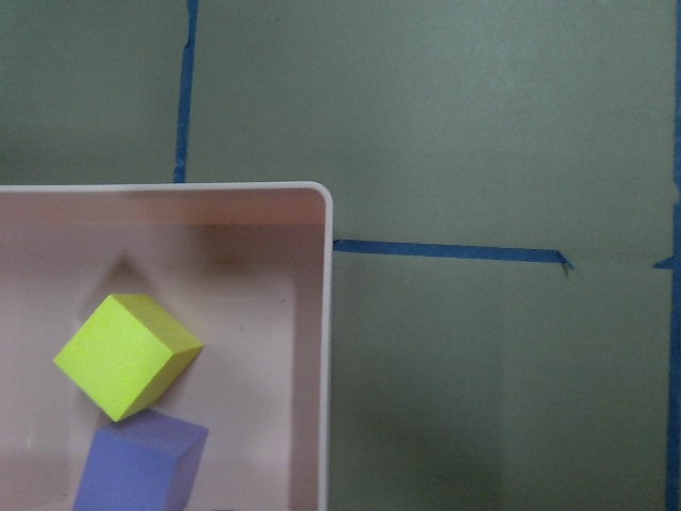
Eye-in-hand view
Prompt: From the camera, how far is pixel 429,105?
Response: 15.6 inches.

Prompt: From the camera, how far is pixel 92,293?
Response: 15.9 inches.

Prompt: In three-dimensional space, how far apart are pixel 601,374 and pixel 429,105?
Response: 9.7 inches.

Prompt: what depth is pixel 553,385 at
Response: 14.7 inches.

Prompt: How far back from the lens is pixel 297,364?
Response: 15.3 inches.

